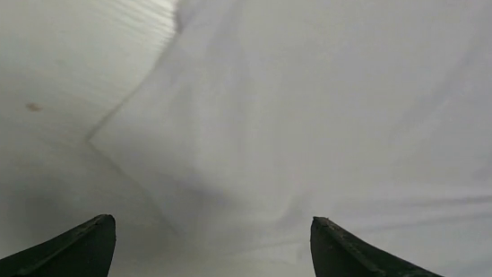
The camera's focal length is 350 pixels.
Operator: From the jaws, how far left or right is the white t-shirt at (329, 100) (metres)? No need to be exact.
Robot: right by 0.08 m
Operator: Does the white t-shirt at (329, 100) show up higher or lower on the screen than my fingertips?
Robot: higher
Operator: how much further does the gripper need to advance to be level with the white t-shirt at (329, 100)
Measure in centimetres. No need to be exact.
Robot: 12 cm
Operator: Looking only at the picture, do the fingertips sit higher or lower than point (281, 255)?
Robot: higher
